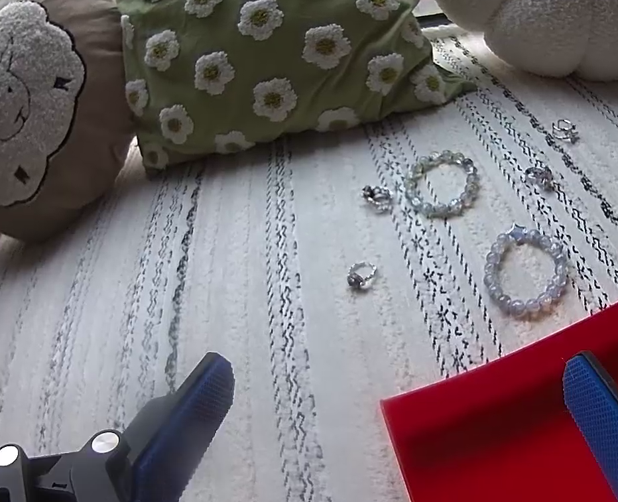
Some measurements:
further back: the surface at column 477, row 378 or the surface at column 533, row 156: The surface at column 533, row 156.
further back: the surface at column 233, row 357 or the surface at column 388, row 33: The surface at column 388, row 33.
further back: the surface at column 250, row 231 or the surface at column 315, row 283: The surface at column 250, row 231.
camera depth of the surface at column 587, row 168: 29.4 cm.
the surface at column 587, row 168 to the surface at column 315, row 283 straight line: 25.7 cm.
